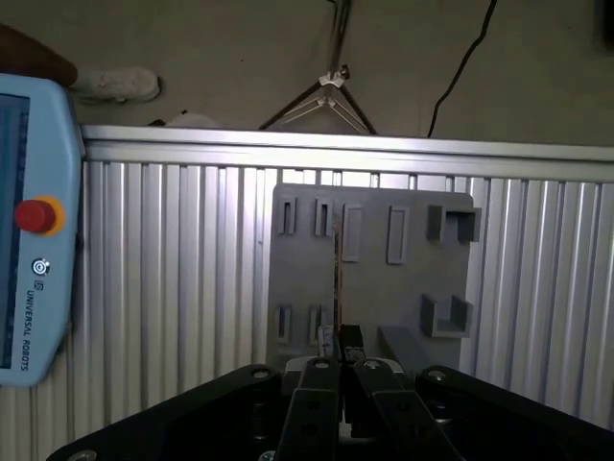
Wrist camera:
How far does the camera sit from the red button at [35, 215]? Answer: about 33.1 centimeters
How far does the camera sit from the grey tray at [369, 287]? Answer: about 39.5 centimeters
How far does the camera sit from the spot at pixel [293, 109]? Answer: about 102.9 centimeters
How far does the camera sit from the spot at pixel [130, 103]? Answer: about 114.7 centimeters
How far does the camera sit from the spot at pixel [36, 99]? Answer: about 34.3 centimeters
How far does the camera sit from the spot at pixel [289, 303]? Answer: about 39.4 centimeters
